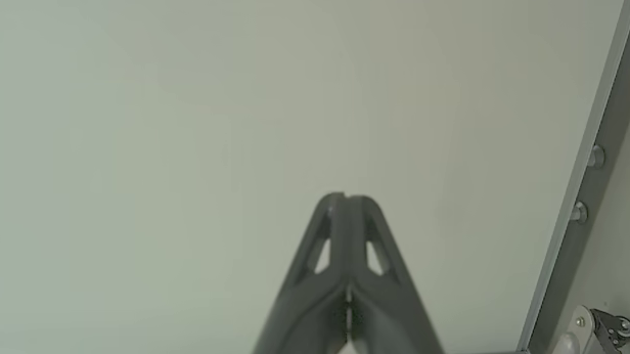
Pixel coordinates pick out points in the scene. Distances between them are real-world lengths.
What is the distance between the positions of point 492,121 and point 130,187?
0.498 meters

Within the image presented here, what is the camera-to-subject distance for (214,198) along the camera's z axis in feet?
2.314

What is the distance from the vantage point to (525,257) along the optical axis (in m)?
0.803

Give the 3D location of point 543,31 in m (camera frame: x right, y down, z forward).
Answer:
(0.285, -0.181, 0.608)

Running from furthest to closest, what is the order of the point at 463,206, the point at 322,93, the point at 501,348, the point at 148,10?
the point at 501,348
the point at 463,206
the point at 322,93
the point at 148,10

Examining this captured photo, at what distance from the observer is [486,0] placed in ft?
1.926

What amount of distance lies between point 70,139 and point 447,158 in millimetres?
499

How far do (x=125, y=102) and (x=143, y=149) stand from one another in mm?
67

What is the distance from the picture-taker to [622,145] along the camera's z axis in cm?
72.0

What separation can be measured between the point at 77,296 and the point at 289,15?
0.530 metres

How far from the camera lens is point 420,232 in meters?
0.761

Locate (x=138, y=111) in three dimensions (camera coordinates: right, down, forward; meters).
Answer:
(-0.220, -0.082, 0.632)

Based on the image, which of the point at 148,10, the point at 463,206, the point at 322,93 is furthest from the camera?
the point at 463,206

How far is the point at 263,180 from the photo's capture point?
0.698 metres

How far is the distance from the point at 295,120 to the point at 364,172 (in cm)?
12.6

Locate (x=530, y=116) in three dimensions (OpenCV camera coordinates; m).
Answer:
(0.293, -0.082, 0.668)

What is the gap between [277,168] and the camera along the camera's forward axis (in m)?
0.689

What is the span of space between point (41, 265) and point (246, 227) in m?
0.304

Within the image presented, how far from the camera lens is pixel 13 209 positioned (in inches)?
26.97

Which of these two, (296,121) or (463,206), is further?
(463,206)

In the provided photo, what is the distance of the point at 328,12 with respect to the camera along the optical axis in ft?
1.928

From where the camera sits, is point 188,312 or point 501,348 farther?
point 501,348

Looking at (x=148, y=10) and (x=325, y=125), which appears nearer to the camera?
(x=148, y=10)
